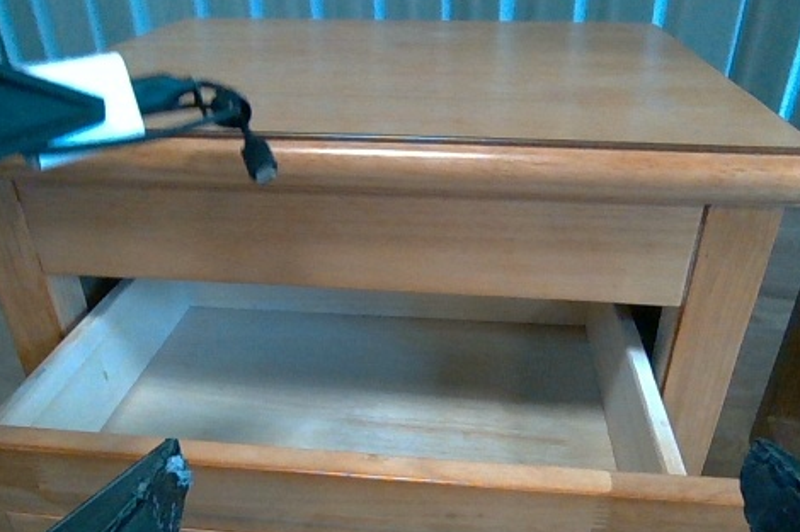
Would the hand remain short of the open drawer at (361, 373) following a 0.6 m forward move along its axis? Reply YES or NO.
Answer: NO
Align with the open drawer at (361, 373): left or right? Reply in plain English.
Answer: Left, no doubt.
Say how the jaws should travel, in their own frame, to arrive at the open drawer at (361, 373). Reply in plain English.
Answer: You'd move 0.034 m to the left, 0.221 m down and 0.326 m forward.
